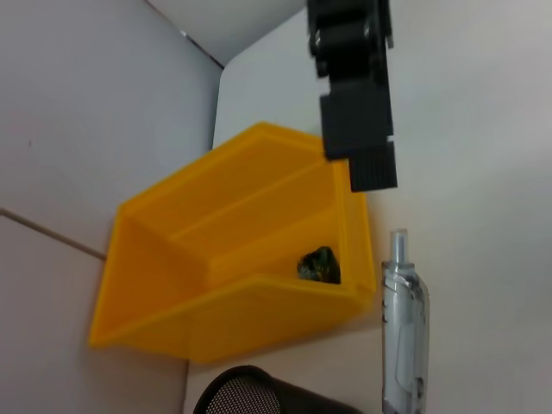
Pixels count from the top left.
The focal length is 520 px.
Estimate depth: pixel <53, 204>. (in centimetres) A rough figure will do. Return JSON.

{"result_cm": 47}

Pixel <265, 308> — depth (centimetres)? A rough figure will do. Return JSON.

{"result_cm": 37}

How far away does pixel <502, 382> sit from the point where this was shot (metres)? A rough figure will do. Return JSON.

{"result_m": 0.32}

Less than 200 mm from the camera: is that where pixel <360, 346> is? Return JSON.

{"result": false}

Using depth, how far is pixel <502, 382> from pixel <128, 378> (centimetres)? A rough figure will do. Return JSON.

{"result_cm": 31}

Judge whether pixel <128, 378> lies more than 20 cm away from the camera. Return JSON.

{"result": true}

